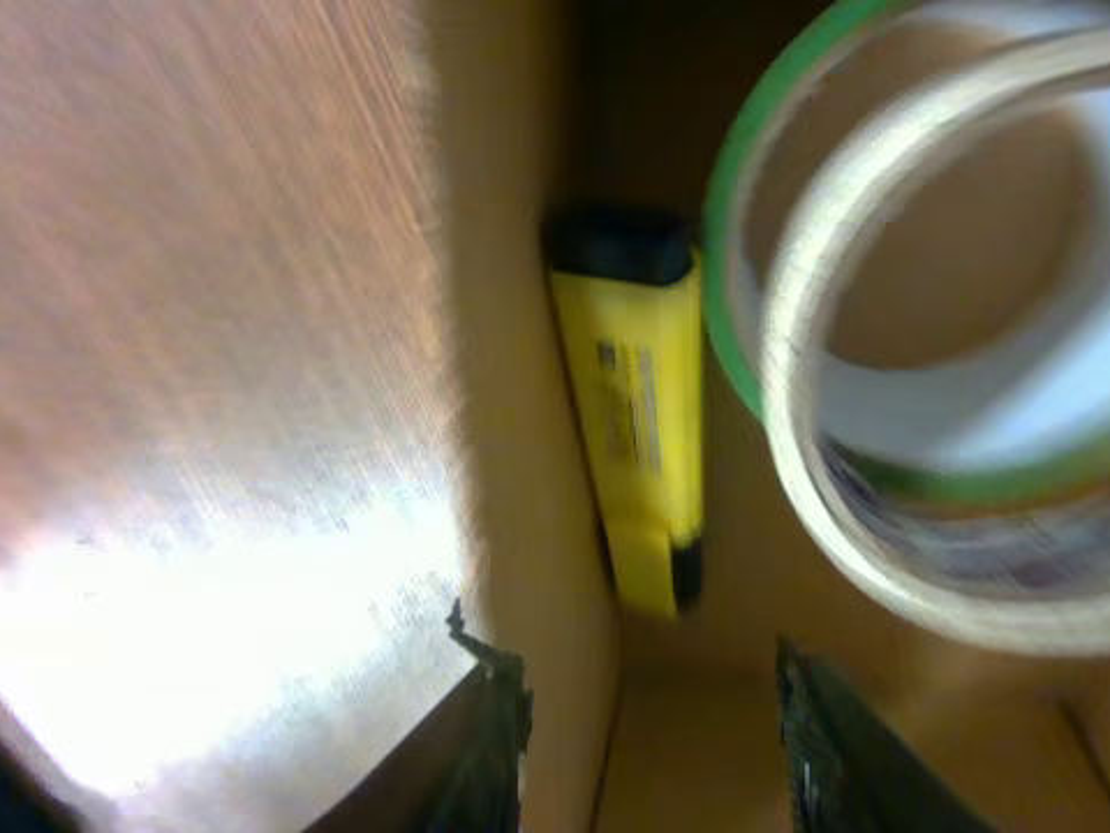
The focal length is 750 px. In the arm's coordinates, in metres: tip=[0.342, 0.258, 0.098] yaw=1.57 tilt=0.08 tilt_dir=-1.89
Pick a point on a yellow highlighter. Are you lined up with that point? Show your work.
Yellow highlighter: at (625, 262)
Going straight down, the gripper lands at: (685, 446)
Gap right in the image ~ -0.011 m
Gap up in the image ~ 0.040 m
Image right, in the arm's axes = (cos(yaw), sin(yaw)) = (cos(1.57), sin(1.57)) = (0.001, 1.000)
Image up, in the arm's axes = (-sin(yaw), cos(yaw)) = (-1.000, 0.001)
Move = gap right * image right + gap up * image up = -0.011 * (0.001, 1.000) + 0.040 * (-1.000, 0.001) = (-0.040, -0.011) m
New position = tip + move = (0.342, 0.258) + (-0.040, -0.011) = (0.302, 0.247) m
Distance to move = sqrt((-0.040)**2 + (-0.011)**2) = 0.041 m
Lined up (within 0.02 m)? 0.041 >= 0.02, so no
